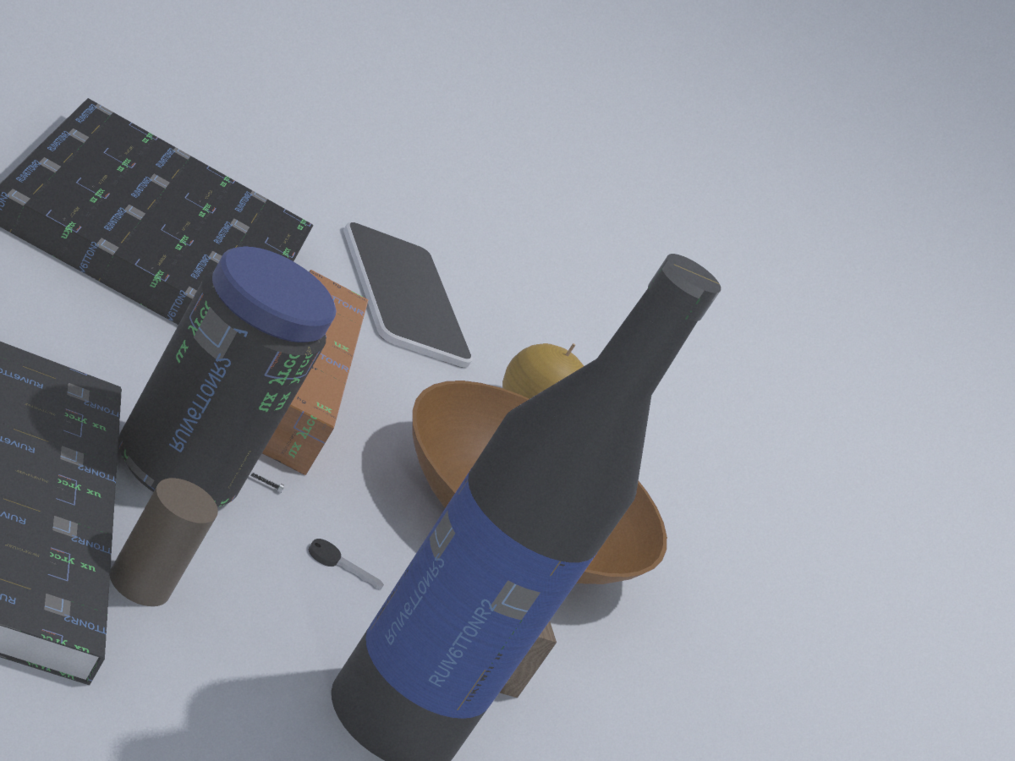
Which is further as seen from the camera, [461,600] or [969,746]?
[969,746]

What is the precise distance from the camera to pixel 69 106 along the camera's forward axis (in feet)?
4.66

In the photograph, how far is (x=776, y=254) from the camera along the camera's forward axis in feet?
6.60

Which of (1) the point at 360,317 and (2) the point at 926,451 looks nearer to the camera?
(1) the point at 360,317

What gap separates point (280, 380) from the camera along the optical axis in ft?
3.42

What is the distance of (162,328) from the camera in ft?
4.03

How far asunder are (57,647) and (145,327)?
350mm

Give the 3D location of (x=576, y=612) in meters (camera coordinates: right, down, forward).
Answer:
(0.044, 0.147, 1.209)

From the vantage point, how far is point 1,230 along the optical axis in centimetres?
122.2

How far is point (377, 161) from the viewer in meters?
1.65

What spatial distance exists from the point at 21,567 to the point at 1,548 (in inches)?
0.58

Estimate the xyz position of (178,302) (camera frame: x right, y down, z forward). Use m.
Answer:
(-0.213, -0.050, 1.234)

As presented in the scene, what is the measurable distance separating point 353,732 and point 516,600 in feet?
0.40

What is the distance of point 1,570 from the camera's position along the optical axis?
0.92 meters

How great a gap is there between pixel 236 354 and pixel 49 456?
0.11 meters

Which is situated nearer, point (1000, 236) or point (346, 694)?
point (346, 694)

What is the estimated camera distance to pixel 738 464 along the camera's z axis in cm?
152.4
